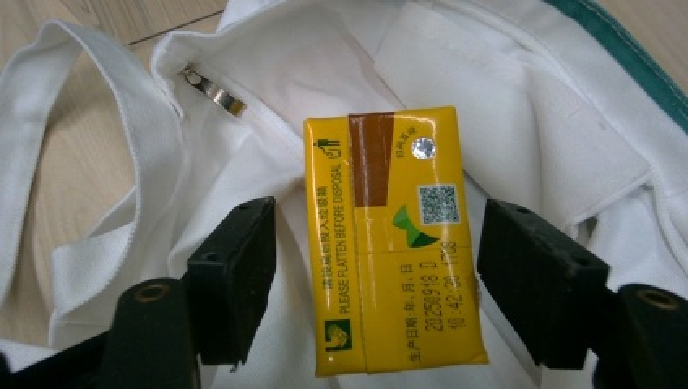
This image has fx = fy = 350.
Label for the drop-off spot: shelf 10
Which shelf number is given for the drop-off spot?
The drop-off spot is shelf 10.
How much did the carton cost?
I can't tell what the carton cost from the photo.
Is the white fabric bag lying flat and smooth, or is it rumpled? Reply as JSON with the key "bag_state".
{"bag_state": "rumpled"}
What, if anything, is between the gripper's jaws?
A yellow carton is between the gripper's two black jaws.
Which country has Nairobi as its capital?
Kenya
How far are the yellow drink carton near column 393, row 243 and the white bag near column 528, row 122 from each other? Use a full sentence.
The white bag near column 528, row 122 lies at a distance from the yellow drink carton near column 393, row 243 of about 0.130 meters.
The spot at column 192, row 193 — depth? Use a full sentence.
The depth of the spot at column 192, row 193 is 0.168 meters.
